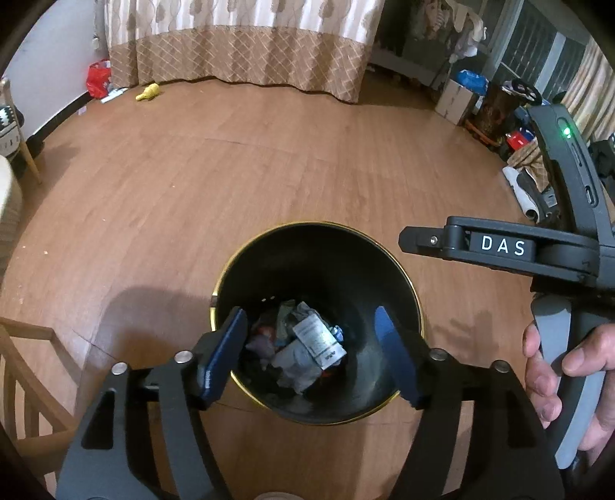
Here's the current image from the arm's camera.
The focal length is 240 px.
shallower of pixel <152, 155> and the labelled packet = The labelled packet.
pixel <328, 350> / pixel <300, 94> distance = 1.363m.
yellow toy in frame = Yes.
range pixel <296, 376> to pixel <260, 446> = 0.173m.
